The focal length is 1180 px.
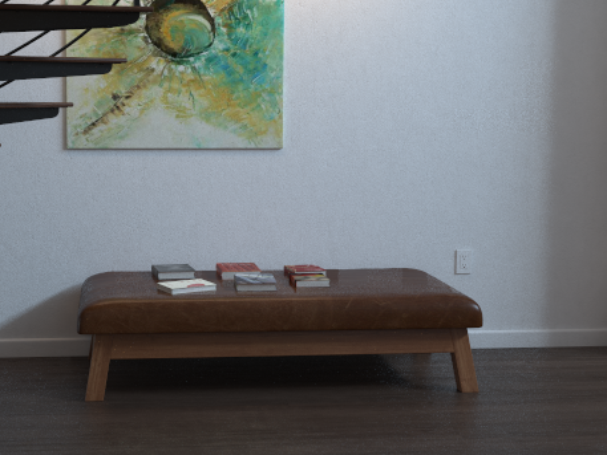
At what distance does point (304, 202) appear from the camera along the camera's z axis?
6.08 m

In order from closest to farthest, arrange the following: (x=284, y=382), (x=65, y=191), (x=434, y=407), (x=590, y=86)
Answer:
(x=434, y=407)
(x=284, y=382)
(x=65, y=191)
(x=590, y=86)

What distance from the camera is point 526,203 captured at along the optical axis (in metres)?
6.28

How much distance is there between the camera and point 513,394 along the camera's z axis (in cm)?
536

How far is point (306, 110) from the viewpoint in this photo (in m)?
6.03

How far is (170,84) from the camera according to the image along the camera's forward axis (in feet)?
19.3

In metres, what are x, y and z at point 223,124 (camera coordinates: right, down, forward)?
(-0.41, -0.53, 5.96)

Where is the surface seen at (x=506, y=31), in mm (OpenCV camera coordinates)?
(1047, -1017, 6149)

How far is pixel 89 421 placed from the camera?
4.80 metres

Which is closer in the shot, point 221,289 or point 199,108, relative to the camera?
point 221,289

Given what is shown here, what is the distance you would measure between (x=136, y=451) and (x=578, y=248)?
9.64ft

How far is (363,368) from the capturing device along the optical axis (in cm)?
582

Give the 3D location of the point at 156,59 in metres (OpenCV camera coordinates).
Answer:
(-0.74, -0.85, 5.87)

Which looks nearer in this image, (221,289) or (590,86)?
(221,289)

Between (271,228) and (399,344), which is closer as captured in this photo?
(399,344)

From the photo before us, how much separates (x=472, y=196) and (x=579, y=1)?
3.78 feet

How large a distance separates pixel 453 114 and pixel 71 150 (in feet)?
6.48

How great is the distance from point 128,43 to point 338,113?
1126 mm

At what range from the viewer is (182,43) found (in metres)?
5.88

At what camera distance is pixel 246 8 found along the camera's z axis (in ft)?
19.4

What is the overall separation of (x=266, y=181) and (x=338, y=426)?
1654 millimetres

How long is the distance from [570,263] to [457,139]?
0.91 metres

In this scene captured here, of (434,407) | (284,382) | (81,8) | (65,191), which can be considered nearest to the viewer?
(81,8)
